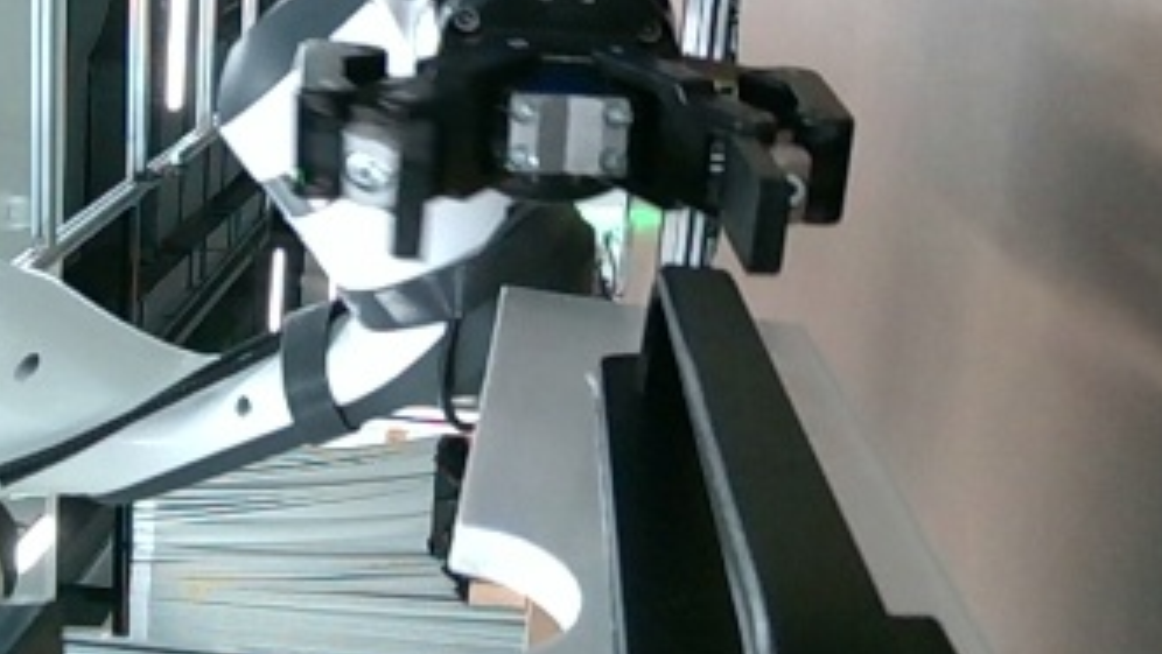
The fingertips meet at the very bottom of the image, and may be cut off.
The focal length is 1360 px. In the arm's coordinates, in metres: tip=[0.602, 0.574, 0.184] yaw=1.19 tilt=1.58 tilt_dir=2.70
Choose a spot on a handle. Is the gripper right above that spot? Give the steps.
Handle: pixel (750, 599)
Where the gripper would land: (638, 651)
Gap right in the image ≈ 0.016 m
Gap up in the image ≈ -0.023 m (measured in the arm's xy plane; from this camera angle, the point appears above the landing spot)
Image right, in the arm's axes = (cos(yaw), sin(yaw)) = (cos(1.19), sin(1.19)) = (0.372, 0.928)
Image up, in the arm's axes = (-sin(yaw), cos(yaw)) = (-0.928, 0.372)
Move = gap right × image right + gap up × image up = 0.016 × (0.372, 0.928) + (-0.023) × (-0.928, 0.372) = (0.027, 0.006) m
New position = tip + move = (0.602, 0.574) + (0.027, 0.006) = (0.629, 0.580) m
Distance to move = √(0.027² + 0.006²) = 0.028 m
Lined up (within 0.02 m)? 0.028 ≥ 0.02, so no
